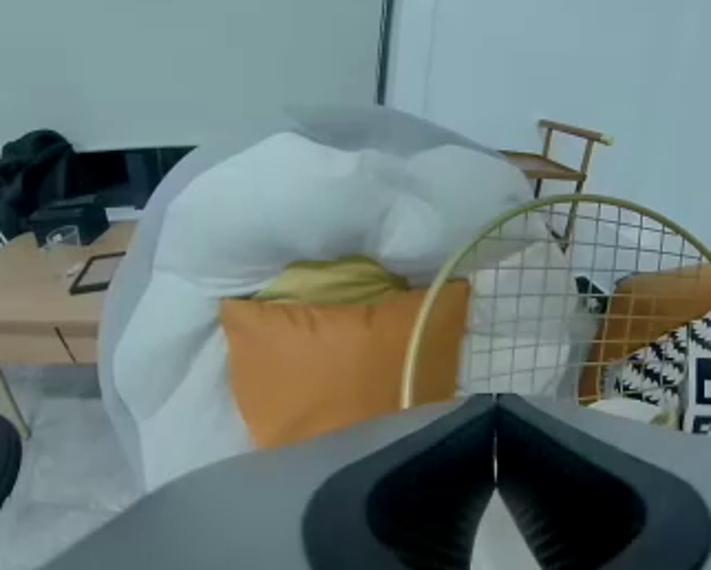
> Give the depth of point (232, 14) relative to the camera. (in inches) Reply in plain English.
In camera coordinates, point (232, 14) has a depth of 35 inches.
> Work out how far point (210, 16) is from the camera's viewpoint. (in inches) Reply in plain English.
The camera is separated from point (210, 16) by 35 inches.
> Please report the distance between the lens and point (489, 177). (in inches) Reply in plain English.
Measured from the camera, point (489, 177) is 18 inches away.
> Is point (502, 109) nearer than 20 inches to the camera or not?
No
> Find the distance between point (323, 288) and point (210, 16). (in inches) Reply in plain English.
Measured in 3D, the distance from point (323, 288) to point (210, 16) is 39 inches.
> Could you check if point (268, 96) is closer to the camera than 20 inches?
No
